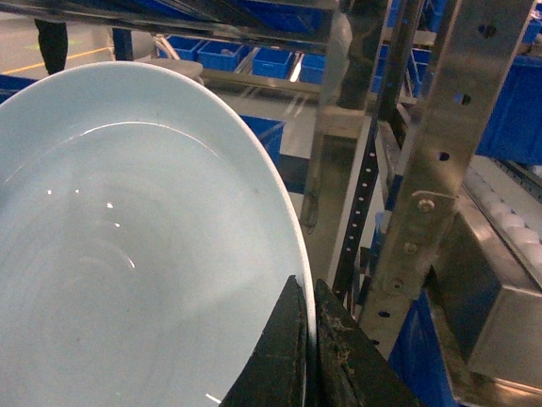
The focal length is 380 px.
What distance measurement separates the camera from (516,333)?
274mm

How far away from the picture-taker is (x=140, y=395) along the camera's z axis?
11.6 cm

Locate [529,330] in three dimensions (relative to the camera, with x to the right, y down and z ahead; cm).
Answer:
(18.4, 9.1, 26.8)

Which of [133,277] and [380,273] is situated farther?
[380,273]

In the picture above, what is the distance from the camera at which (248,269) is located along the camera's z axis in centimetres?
11.4

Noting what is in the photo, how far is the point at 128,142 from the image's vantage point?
0.456 ft

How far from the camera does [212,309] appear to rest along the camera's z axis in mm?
117

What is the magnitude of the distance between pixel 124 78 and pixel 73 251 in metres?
0.07

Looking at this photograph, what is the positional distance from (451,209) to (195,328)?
28.0 cm

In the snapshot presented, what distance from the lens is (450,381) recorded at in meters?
0.31

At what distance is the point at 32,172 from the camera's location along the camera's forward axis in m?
0.15

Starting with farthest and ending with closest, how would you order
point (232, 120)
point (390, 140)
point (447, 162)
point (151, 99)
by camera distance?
point (390, 140), point (447, 162), point (151, 99), point (232, 120)

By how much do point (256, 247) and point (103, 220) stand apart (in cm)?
6.4

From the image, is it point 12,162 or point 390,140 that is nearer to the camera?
point 12,162

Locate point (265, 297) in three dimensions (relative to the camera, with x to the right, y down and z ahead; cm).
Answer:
(-0.2, 2.7, 10.7)

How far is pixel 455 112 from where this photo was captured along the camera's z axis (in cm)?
30.3

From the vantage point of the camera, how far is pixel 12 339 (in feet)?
0.45

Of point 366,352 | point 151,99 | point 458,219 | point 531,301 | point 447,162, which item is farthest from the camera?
point 458,219

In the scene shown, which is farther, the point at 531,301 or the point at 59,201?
the point at 531,301

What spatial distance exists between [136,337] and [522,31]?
30.5 cm

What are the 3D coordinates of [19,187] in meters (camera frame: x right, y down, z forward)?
(-0.098, -0.006, 0.147)

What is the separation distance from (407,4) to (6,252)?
0.85 meters

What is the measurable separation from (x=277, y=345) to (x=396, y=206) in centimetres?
30.2
